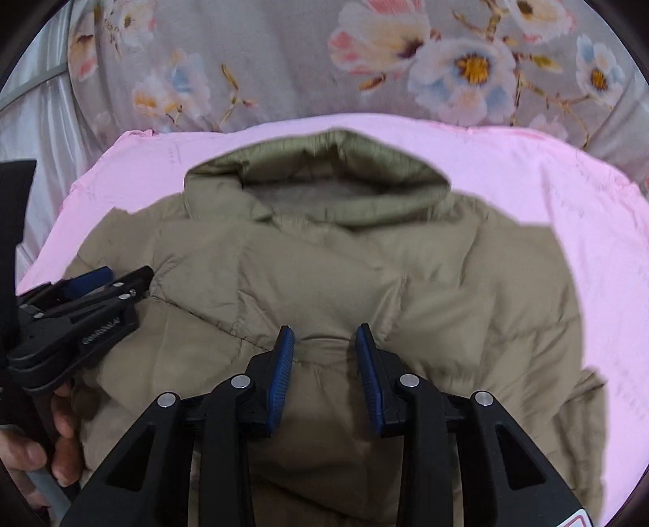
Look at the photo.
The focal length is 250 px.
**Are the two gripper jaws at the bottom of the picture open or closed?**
open

**If you measured from the camera, would the khaki quilted puffer jacket at (325,276) or the grey floral cover at (284,61) be closer?**
khaki quilted puffer jacket

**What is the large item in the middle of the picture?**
a khaki padded jacket

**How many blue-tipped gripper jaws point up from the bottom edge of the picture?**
There are two blue-tipped jaws.

